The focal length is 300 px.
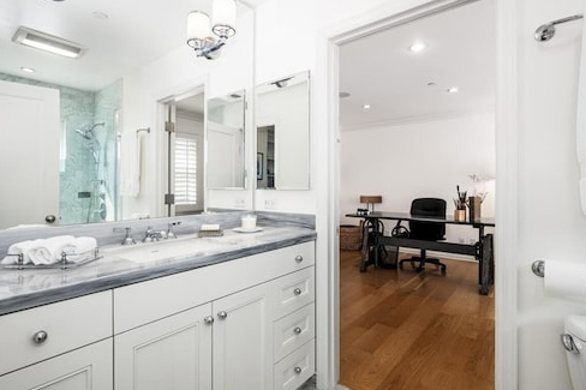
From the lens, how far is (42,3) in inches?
49.1

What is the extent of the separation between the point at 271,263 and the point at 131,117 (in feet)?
3.45

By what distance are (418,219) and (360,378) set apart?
8.36 ft

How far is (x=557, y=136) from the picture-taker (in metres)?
1.11

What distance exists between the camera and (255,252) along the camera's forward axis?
4.46ft

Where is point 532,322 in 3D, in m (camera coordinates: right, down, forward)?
(0.94, 0.50, 1.18)

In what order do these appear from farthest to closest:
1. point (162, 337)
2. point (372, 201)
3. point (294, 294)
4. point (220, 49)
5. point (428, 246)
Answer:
point (372, 201) > point (428, 246) > point (220, 49) > point (294, 294) > point (162, 337)

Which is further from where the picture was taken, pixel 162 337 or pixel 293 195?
pixel 293 195

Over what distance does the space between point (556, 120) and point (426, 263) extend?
13.4 ft

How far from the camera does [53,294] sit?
2.58ft

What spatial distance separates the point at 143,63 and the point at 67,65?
0.38 meters

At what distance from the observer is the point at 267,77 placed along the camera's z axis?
203 centimetres

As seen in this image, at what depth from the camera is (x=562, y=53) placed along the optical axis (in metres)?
1.09

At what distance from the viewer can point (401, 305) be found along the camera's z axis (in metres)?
3.03

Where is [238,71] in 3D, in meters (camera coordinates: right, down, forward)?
(-0.38, -0.87, 2.08)

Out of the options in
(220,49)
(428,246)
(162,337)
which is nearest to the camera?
(162,337)

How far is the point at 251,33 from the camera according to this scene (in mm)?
2097

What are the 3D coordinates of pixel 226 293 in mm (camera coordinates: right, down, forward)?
(-272, 400, 1235)

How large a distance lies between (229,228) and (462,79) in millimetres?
3342

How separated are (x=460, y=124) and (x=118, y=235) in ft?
17.8

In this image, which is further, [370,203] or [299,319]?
[370,203]

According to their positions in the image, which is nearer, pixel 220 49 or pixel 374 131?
pixel 220 49

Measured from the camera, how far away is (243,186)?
2.13 m
